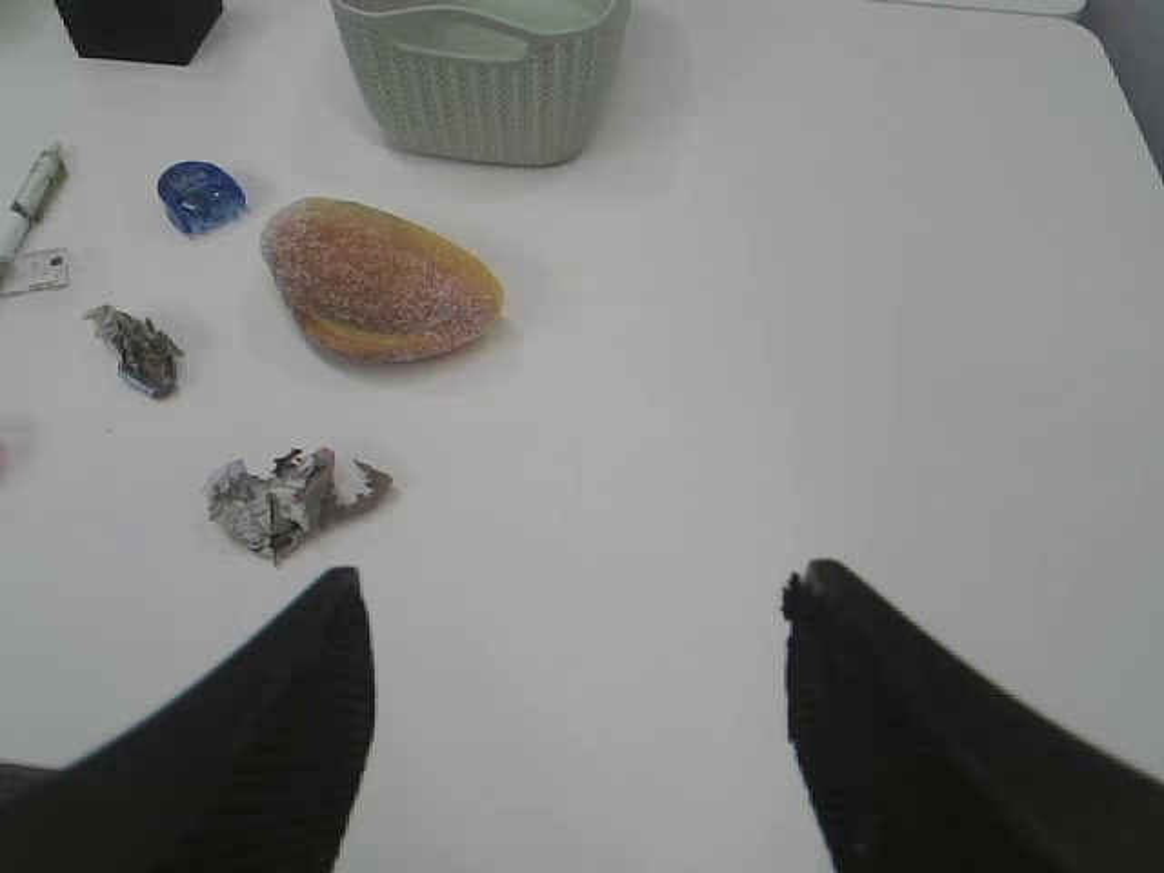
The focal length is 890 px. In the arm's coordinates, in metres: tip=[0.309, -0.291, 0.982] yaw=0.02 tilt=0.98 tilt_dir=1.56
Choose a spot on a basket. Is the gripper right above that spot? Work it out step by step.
Basket: pixel (484, 75)
Going straight down, the gripper lands at: (538, 817)
Gap right in the image ≈ -0.029 m
Gap up in the image ≈ 0.335 m
Image right, in the arm's axes = (cos(yaw), sin(yaw)) = (cos(0.02), sin(0.02)) = (1.000, 0.020)
Image up, in the arm's axes = (-sin(yaw), cos(yaw)) = (-0.020, 1.000)
Move = gap right × image right + gap up × image up = -0.029 × (1.000, 0.020) + 0.335 × (-0.020, 1.000) = (-0.036, 0.334) m
Goal = tip + move = (0.309, -0.291) + (-0.036, 0.334) = (0.273, 0.043) m
Length of the move = √((-0.036)² + 0.334²) = 0.336 m
Lined up (within 0.02 m)? 0.336 ≥ 0.02, so no
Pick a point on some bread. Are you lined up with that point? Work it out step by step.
Bread: pixel (382, 277)
Going straight down, the gripper lands at: (538, 817)
Gap right in the image ≈ -0.069 m
Gap up in the image ≈ 0.206 m
Image right, in the arm's axes = (cos(yaw), sin(yaw)) = (cos(0.02), sin(0.02)) = (1.000, 0.020)
Image up, in the arm's axes = (-sin(yaw), cos(yaw)) = (-0.020, 1.000)
Move = gap right × image right + gap up × image up = -0.069 × (1.000, 0.020) + 0.206 × (-0.020, 1.000) = (-0.073, 0.205) m
Goal = tip + move = (0.309, -0.291) + (-0.073, 0.205) = (0.236, -0.086) m
Length of the move = √((-0.073)² + 0.205²) = 0.218 m
Lined up (within 0.02 m)? 0.218 ≥ 0.02, so no
